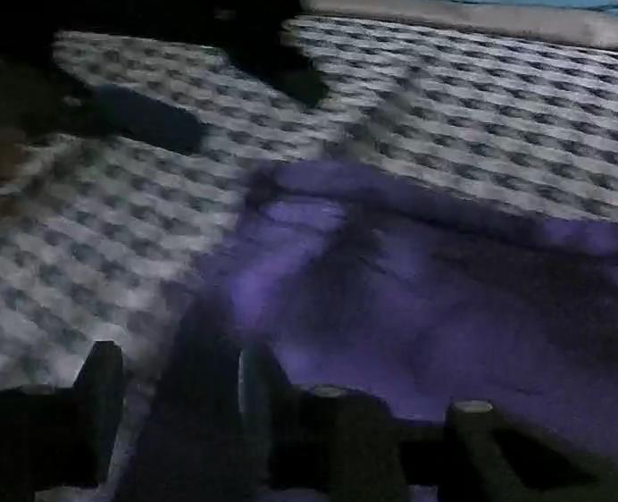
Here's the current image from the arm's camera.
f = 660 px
Input: Is distance camera to the purple garment at (530,299) smaller than 40 cm? True or false?
Output: true
Input: Could you estimate how far point (17,331) is from the camera? No need to be exact.
Output: 28 cm
Input: Guess how far the blue-and-white houndstooth bedspread at (574,121) is from the lens. No need to be exact.
Output: 37 cm
Input: What's the straight distance from the purple garment at (530,299) over to the blue-and-white houndstooth bedspread at (574,121)? No need to be exact.
Output: 16 cm
Input: Please report the distance between the lens and point (533,388). No need to be exact.
Output: 22 cm
Input: Quick one: point (63,202) nearer the lens than point (288,165)? True or false?
Output: false
